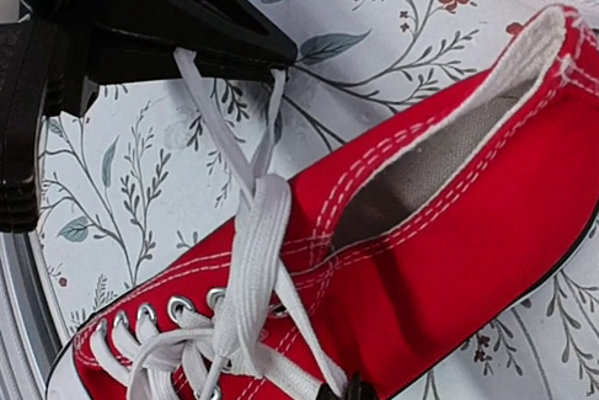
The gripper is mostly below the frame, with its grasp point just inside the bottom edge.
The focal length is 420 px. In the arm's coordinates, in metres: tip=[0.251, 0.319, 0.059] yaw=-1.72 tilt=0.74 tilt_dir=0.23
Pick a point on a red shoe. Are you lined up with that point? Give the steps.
Red shoe: pixel (440, 217)
Spot straight below the gripper: (393, 359)
Offset right in the picture ≈ 0.023 m
Offset up in the picture ≈ 0.045 m
Picture right, in the arm's axes = (cos(yaw), sin(yaw)) = (cos(-1.72), sin(-1.72)) = (-0.149, -0.989)
Picture up, in the arm's axes = (-sin(yaw), cos(yaw)) = (0.989, -0.149)
Move = offset right × picture right + offset up × picture up = 0.023 × (-0.149, -0.989) + 0.045 × (0.989, -0.149) = (0.041, -0.029) m
Target = tip + move = (0.251, 0.319) + (0.041, -0.029) = (0.292, 0.290) m
Distance to move = √(0.041² + (-0.029)²) = 0.050 m
Lined up (within 0.02 m)? 0.050 ≥ 0.02, so no
